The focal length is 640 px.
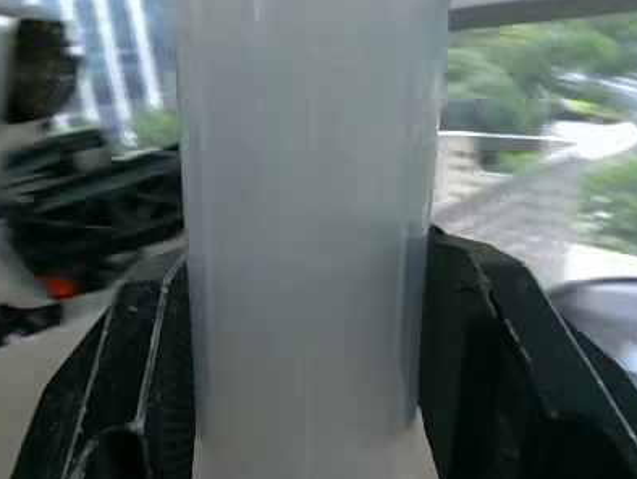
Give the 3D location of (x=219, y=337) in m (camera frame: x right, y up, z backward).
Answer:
(-0.013, -0.013, -0.084)

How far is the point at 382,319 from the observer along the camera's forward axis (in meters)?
0.083

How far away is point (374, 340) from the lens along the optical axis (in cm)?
8.3

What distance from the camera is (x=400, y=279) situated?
0.082 m

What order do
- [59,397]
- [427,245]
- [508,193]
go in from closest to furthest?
[59,397], [427,245], [508,193]

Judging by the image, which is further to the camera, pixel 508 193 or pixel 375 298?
pixel 508 193

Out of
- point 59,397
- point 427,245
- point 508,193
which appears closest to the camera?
point 59,397

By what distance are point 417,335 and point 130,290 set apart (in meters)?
0.038

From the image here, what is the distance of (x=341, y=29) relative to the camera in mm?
73

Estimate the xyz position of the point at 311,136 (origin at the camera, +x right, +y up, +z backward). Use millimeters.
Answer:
(-1, 12, -75)

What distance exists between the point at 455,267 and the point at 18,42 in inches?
7.74

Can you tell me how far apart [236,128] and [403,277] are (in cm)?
2.8

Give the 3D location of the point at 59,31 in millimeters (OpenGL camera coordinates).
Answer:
(-96, 77, -225)

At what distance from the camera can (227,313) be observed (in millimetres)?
83

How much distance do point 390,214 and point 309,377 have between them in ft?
0.077

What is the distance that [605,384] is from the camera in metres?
0.067

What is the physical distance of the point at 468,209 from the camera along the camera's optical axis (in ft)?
1.644

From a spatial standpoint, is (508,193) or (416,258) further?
(508,193)

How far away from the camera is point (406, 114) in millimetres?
78

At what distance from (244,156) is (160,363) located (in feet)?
0.086

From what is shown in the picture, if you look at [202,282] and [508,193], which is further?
[508,193]

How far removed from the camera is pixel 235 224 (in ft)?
0.260
